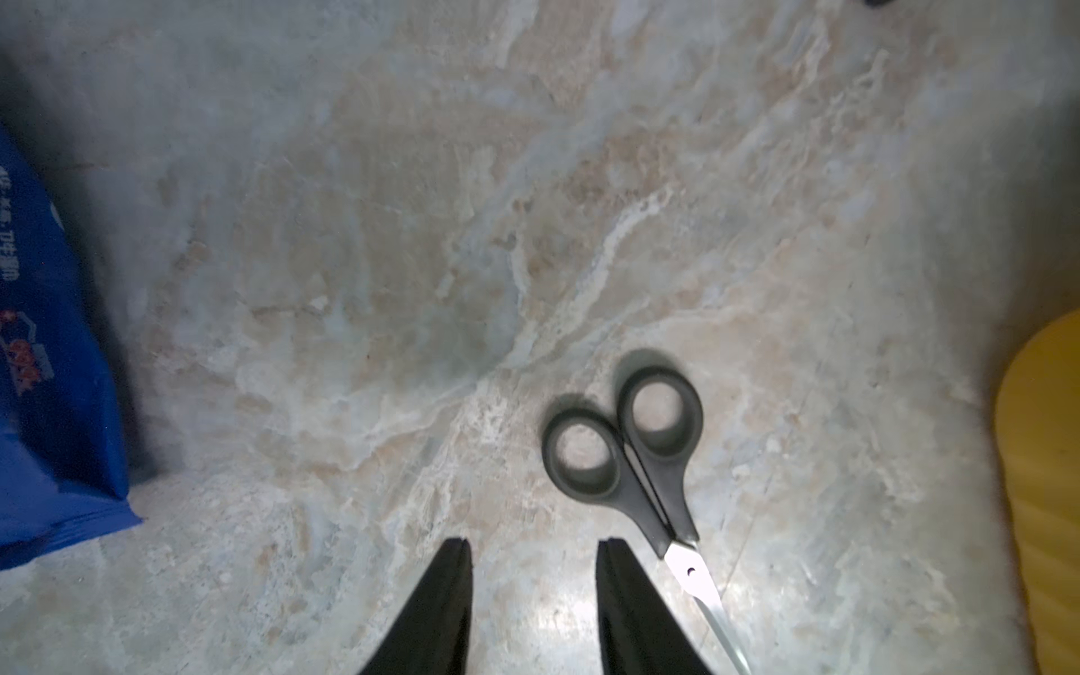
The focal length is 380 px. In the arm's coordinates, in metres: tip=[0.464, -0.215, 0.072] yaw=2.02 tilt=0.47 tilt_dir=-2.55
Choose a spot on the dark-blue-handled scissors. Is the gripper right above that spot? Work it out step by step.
Dark-blue-handled scissors: pixel (609, 486)
Going straight down, the gripper lands at: (543, 473)
Offset right in the image ≈ 0.027 m
Offset up in the image ≈ -0.004 m
Image right, in the arm's axes = (cos(yaw), sin(yaw)) = (cos(2.02), sin(2.02)) = (-0.434, 0.901)
Image up, in the arm's axes = (-sin(yaw), cos(yaw)) = (-0.901, -0.434)
Move = offset right * image right + offset up * image up = 0.027 * (-0.434, 0.901) + (-0.004) * (-0.901, -0.434) = (-0.008, 0.026) m
Target = tip + move = (0.464, -0.215) + (-0.008, 0.026) = (0.456, -0.189) m
Distance to move = sqrt((-0.008)^2 + 0.026^2) = 0.027 m
Lined up (within 0.02 m)? 0.027 >= 0.02, so no
